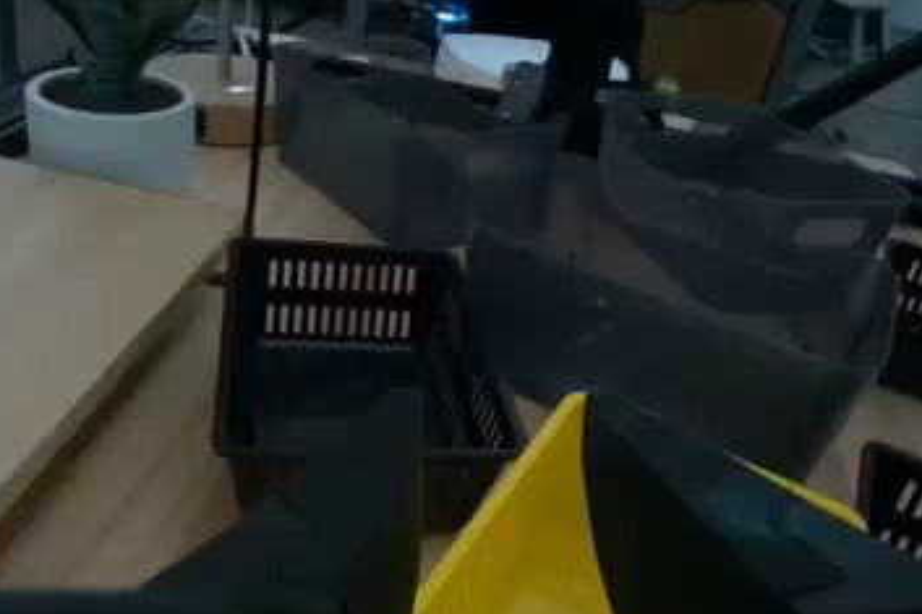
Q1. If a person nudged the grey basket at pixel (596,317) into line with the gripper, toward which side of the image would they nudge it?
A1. left

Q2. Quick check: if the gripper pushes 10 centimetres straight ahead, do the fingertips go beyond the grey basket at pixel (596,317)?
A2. no

